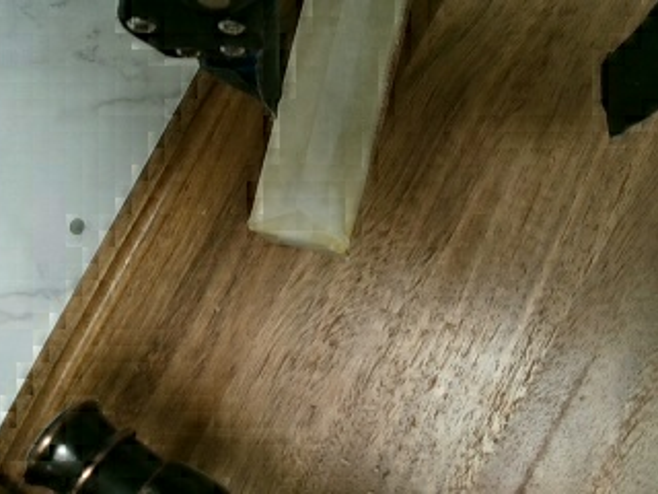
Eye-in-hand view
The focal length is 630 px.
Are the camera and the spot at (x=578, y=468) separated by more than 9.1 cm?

Yes.

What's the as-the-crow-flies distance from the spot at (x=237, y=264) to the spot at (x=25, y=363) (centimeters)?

About 9.5 cm.

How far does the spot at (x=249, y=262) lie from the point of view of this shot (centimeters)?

About 22.6 cm.

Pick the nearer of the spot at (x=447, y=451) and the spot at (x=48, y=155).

The spot at (x=447, y=451).

